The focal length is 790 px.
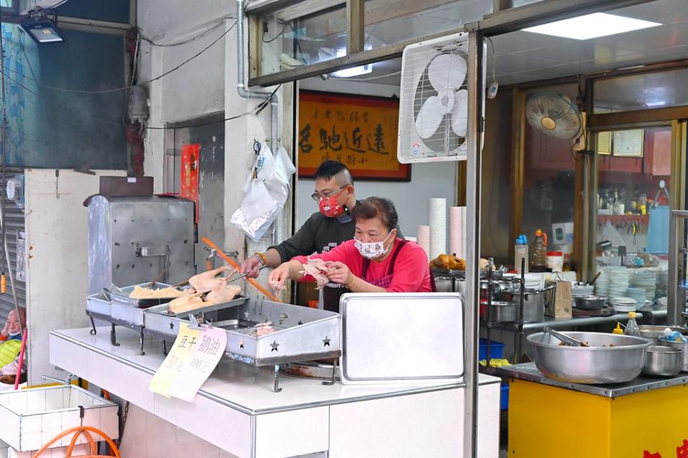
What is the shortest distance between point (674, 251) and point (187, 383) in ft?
11.6

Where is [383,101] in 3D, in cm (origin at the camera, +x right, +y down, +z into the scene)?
(40, -131, 809)

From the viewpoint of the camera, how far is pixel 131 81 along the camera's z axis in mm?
7480

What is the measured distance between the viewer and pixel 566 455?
136 inches

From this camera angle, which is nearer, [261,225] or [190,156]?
[261,225]

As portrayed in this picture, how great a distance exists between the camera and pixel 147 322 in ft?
11.3

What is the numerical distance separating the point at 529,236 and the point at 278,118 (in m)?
3.55

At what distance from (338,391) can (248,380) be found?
1.29ft

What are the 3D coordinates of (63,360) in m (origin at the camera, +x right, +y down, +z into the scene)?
(-1.44, 0.68, 4.07)

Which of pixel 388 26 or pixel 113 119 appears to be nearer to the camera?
pixel 388 26

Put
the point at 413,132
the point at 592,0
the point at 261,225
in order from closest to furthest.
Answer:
the point at 592,0 < the point at 413,132 < the point at 261,225

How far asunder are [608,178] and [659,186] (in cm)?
56

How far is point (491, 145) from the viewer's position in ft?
27.5

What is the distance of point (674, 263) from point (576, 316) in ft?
3.50

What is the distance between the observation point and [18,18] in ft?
23.1

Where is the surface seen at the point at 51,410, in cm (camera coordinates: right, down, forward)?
(-143, 89, 386)

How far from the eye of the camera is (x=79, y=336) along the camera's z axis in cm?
412

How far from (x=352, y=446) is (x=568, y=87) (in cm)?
571

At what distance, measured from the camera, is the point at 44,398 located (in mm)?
4207

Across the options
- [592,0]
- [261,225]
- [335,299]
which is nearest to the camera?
[592,0]

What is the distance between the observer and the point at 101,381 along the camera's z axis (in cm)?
366

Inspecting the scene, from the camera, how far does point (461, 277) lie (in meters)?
6.02
